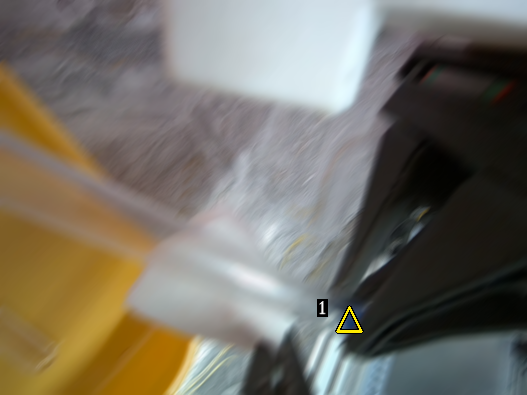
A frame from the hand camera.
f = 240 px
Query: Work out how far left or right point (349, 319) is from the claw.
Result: 1.2 inches to the right
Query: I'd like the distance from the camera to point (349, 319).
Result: around 3.8 inches
